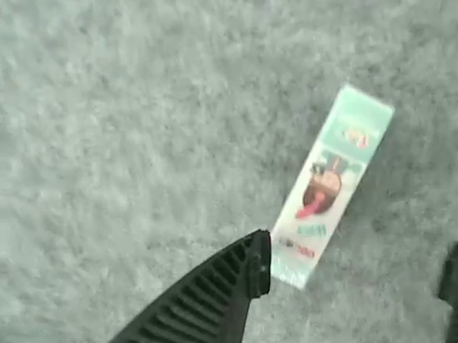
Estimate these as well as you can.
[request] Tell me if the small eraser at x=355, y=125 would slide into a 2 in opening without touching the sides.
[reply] Yep.
